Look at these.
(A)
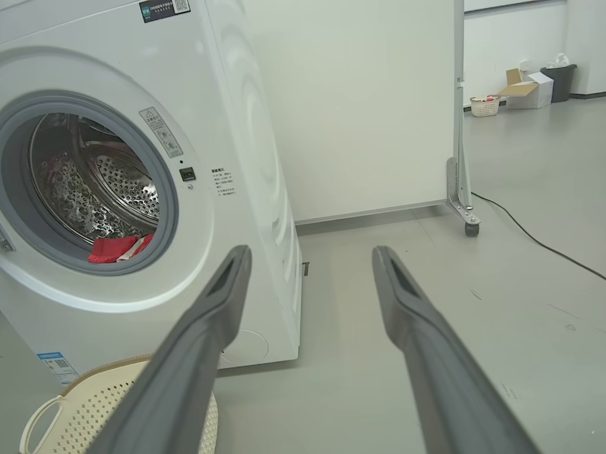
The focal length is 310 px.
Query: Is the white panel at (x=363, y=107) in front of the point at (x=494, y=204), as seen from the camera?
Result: Yes
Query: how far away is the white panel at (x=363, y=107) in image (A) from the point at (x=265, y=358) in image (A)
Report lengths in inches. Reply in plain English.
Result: The vector from the point at (x=265, y=358) in image (A) to the white panel at (x=363, y=107) in image (A) has a length of 29.1 in.
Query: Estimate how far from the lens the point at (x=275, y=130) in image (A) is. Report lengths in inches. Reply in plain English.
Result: Along the camera's viewing axis, the point at (x=275, y=130) in image (A) is 38.0 in out.
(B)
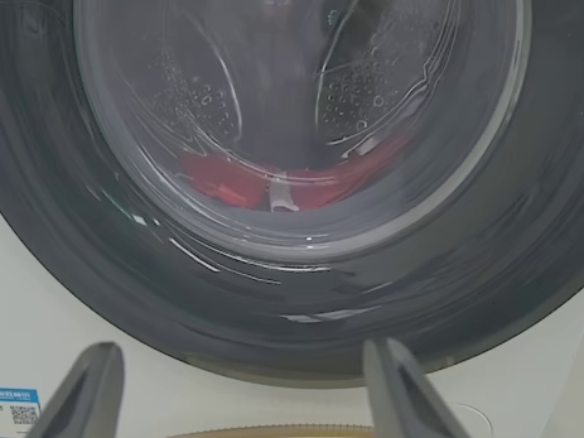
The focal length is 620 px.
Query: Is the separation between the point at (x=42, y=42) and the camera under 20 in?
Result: Yes
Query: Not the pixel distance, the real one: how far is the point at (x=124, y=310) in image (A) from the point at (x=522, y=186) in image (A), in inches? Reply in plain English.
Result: A string stretched from the point at (x=124, y=310) in image (A) to the point at (x=522, y=186) in image (A) would measure 53.8 in.
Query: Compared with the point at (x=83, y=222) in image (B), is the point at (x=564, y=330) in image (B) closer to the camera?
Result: No
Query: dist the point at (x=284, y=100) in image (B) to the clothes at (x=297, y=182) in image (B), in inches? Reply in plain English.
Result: The point at (x=284, y=100) in image (B) and the clothes at (x=297, y=182) in image (B) are 2.6 in apart.
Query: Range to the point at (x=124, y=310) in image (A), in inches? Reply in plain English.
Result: The depth of the point at (x=124, y=310) in image (A) is 22.5 in.
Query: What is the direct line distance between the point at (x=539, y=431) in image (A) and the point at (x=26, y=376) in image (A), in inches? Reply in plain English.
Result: The direct distance between the point at (x=539, y=431) in image (A) and the point at (x=26, y=376) in image (A) works out to 43.5 in.
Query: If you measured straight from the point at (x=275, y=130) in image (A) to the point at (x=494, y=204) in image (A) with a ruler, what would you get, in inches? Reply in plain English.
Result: Measured point to point, the point at (x=275, y=130) in image (A) and the point at (x=494, y=204) in image (A) are 31.7 in apart.
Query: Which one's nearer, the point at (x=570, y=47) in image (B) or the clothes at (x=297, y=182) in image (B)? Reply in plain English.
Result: Weighing the point at (x=570, y=47) in image (B) against the clothes at (x=297, y=182) in image (B) for camera distance, the nearer is the point at (x=570, y=47) in image (B).
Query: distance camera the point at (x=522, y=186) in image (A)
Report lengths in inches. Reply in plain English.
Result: Measured from the camera, the point at (x=522, y=186) in image (A) is 47.2 in away.
